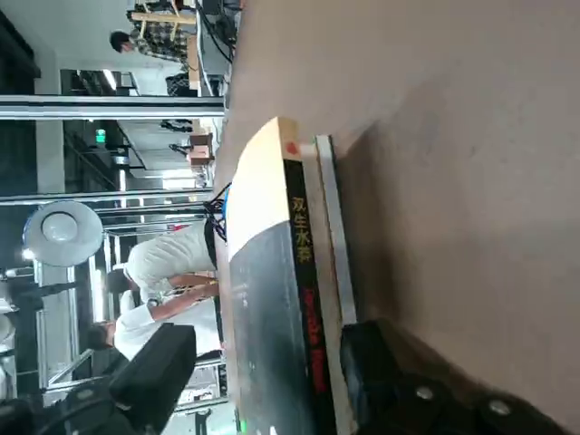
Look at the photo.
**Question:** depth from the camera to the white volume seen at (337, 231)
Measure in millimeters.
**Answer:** 204 millimeters.

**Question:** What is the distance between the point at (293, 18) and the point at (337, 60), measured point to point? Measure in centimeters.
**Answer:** 10.7 centimeters.

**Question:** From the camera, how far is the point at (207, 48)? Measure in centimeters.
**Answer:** 71.1 centimeters.

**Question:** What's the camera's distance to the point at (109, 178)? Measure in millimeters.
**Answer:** 5735 millimeters.

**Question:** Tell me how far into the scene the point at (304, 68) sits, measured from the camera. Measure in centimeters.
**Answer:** 26.0 centimeters.

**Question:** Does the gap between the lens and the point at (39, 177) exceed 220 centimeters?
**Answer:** Yep.

